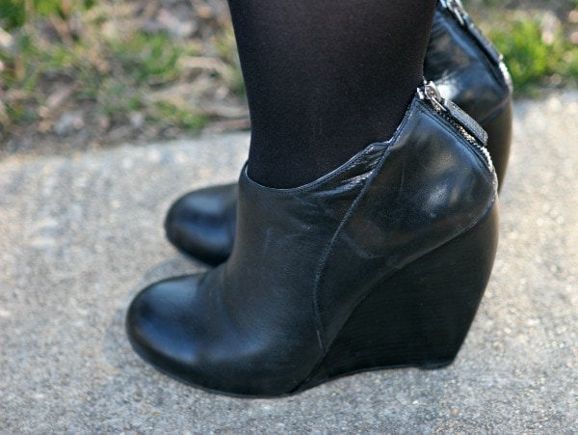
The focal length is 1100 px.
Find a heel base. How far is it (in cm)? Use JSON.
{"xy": [416, 311], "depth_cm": 67.0}
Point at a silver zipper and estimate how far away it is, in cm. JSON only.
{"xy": [446, 114], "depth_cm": 62.7}
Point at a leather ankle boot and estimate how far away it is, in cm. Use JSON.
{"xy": [337, 267], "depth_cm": 63.8}
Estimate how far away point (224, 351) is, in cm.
67.2
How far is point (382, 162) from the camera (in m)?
0.613
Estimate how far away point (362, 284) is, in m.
0.646
